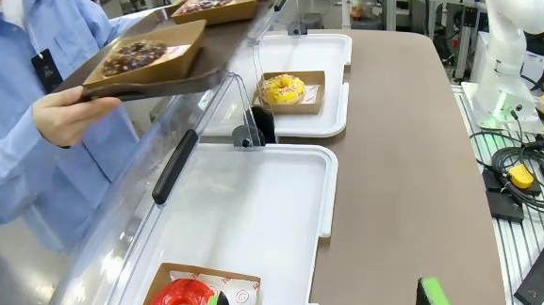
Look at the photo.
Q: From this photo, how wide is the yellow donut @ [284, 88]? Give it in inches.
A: 3.6 inches.
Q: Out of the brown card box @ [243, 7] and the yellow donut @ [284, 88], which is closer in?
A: The brown card box.
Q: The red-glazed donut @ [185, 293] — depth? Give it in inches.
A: 15.5 inches.
